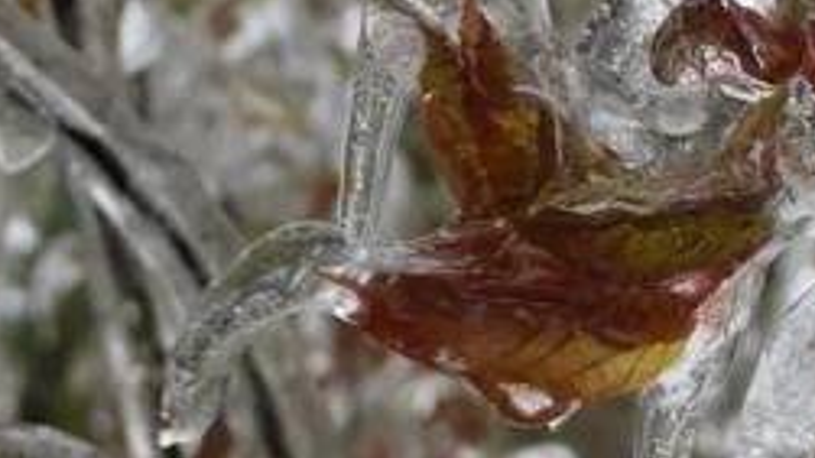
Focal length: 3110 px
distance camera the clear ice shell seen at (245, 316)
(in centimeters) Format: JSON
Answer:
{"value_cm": 25.4}
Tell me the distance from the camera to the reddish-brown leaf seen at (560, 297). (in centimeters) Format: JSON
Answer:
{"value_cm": 23.9}
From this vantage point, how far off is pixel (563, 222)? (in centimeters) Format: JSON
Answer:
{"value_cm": 24.1}
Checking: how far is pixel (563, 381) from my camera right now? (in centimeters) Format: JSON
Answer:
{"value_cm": 23.9}
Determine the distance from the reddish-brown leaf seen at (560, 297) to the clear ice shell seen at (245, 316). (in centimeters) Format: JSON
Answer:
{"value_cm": 2.9}
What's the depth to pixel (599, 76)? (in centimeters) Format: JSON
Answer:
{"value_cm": 25.4}
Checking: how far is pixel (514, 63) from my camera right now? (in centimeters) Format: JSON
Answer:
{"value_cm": 24.9}
